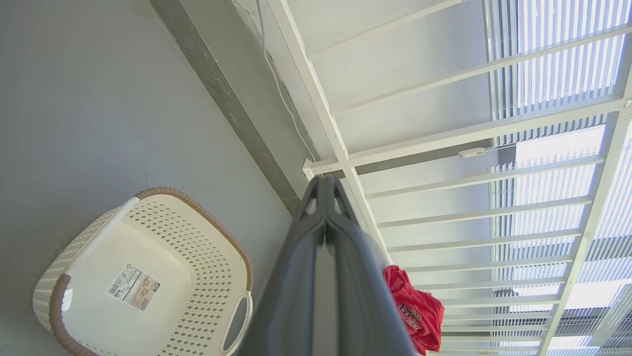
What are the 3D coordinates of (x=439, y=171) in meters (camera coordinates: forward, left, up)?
(1.095, -0.571, -0.013)

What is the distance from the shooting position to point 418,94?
956 millimetres

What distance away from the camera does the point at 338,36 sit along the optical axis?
2.895 feet

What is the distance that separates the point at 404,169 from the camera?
1125 millimetres

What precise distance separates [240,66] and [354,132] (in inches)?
23.11

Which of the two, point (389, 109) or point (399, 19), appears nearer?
point (399, 19)

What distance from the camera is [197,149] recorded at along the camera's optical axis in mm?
607

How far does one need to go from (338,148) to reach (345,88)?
291mm

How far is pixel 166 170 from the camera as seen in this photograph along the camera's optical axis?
51.9 centimetres

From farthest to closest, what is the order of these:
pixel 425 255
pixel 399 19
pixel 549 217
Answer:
pixel 425 255 → pixel 549 217 → pixel 399 19

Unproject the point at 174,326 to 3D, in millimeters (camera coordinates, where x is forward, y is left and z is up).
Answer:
(453, 275, -307)

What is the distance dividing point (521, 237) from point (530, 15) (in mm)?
922

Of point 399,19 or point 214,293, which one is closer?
point 214,293

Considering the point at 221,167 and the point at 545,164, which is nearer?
the point at 221,167

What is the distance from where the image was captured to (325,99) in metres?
0.797

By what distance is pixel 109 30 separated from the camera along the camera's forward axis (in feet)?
1.519

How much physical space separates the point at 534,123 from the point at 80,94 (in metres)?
1.101

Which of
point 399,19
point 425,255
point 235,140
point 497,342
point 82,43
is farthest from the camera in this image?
point 497,342

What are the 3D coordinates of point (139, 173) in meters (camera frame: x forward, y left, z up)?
(0.467, 0.347, -0.009)

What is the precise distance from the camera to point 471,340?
1.647 m

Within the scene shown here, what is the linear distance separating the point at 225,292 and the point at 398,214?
1.002 m

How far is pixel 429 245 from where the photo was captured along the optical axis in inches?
46.10

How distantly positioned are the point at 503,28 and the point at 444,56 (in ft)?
0.731
